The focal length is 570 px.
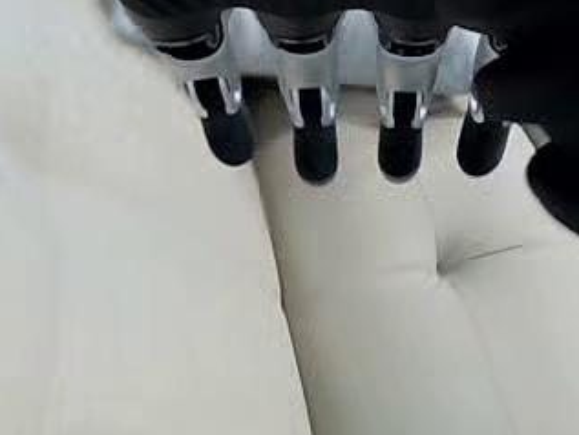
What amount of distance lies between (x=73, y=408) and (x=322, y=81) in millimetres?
245

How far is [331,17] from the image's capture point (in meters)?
0.11

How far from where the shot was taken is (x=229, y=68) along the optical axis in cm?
15.5

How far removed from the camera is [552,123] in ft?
0.21

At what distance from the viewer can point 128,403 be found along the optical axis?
0.36 metres

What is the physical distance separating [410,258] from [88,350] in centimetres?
35.4

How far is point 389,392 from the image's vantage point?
0.51 m

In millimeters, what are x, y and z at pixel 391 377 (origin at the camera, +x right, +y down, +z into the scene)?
(95, 149, 516)

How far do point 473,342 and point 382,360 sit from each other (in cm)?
10.1

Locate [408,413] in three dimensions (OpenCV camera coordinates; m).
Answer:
(0.107, 0.179, 0.497)

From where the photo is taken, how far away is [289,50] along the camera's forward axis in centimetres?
14.7

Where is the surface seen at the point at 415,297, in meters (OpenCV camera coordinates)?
(0.129, 0.082, 0.572)

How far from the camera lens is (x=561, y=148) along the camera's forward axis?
64mm

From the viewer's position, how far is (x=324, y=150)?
195mm

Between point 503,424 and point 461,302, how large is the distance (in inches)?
5.21

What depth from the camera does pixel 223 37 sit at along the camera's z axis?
5.28 inches

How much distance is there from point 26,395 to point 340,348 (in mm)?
296
